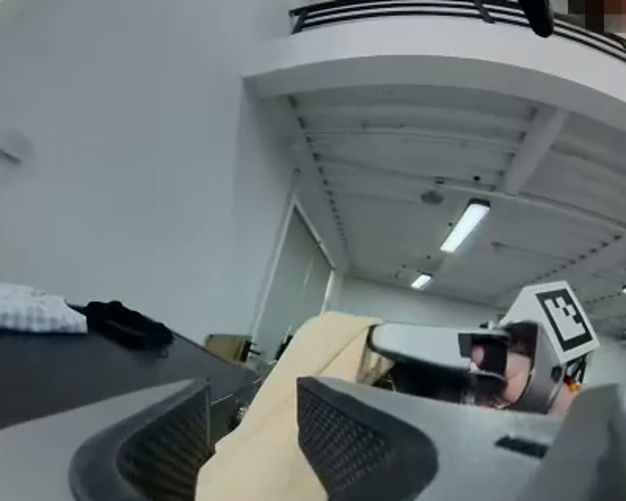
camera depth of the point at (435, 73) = 110 cm
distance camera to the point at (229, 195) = 141 cm
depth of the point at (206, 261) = 130 cm
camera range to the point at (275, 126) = 181 cm
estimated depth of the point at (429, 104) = 156 cm
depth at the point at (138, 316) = 48 cm
